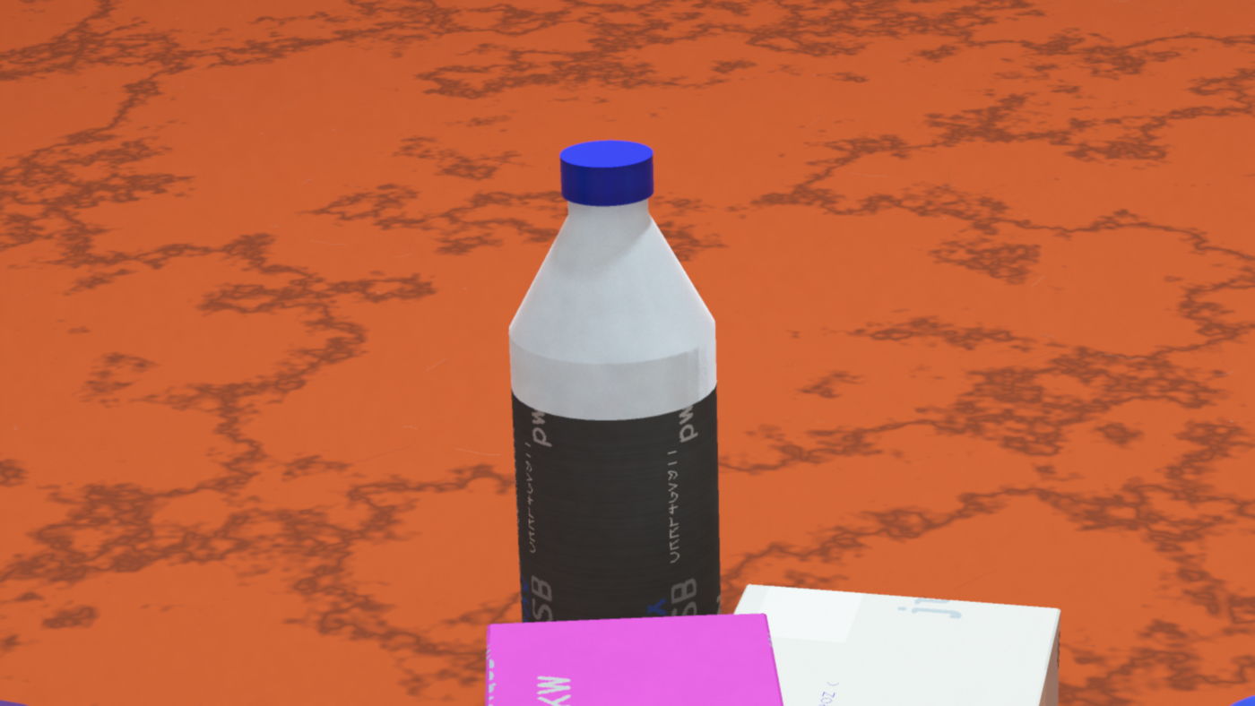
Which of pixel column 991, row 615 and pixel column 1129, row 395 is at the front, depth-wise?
pixel column 991, row 615

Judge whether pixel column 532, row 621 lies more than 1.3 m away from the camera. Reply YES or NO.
NO

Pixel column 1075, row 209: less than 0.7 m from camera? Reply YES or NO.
NO

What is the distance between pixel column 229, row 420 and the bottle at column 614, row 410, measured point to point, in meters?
0.365

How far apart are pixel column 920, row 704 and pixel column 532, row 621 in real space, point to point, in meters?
0.170

